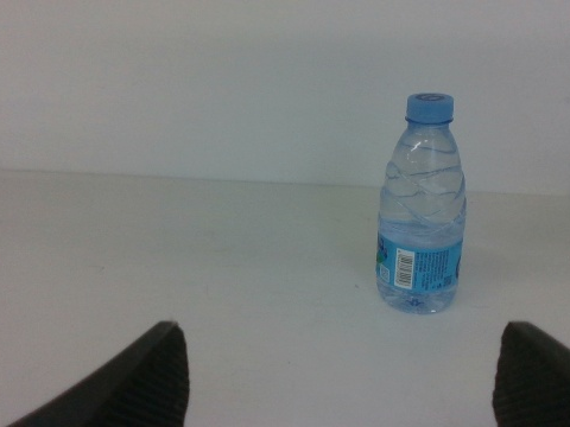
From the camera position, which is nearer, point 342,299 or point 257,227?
point 342,299

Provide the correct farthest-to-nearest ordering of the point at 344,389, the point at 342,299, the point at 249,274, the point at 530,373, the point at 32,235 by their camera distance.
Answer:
the point at 32,235
the point at 249,274
the point at 342,299
the point at 344,389
the point at 530,373

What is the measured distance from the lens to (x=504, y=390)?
111 millimetres

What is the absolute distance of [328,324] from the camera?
40.3cm

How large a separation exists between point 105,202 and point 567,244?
0.50 metres

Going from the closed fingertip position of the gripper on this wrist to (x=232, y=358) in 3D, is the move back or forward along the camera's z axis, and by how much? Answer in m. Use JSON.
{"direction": "forward", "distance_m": 0.254}

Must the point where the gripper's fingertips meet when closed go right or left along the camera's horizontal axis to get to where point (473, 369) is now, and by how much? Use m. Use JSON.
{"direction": "right", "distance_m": 0.113}

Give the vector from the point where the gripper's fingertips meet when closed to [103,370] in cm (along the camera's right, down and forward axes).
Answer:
(-4.4, -0.6, -2.4)

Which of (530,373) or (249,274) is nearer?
(530,373)

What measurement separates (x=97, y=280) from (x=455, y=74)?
0.41m

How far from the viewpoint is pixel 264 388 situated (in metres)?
0.34

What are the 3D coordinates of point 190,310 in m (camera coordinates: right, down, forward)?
(-0.074, 0.076, 0.427)

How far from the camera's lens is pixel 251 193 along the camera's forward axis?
644 mm

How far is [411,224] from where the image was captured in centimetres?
38.3

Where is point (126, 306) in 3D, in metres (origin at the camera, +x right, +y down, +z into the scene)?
(-0.126, 0.074, 0.434)

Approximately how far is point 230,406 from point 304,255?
0.642ft

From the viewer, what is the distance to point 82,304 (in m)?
0.44

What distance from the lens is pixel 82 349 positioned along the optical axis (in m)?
0.39

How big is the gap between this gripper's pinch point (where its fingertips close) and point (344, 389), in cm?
23.7

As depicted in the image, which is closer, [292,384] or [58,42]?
[292,384]

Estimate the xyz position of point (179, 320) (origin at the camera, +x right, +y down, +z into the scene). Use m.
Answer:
(-0.080, 0.082, 0.414)

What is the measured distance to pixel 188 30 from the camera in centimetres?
59.3

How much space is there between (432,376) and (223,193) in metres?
0.37

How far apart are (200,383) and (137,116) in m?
0.39

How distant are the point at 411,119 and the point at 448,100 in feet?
0.09

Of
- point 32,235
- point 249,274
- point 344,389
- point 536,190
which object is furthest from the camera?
point 536,190

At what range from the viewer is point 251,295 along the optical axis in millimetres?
443
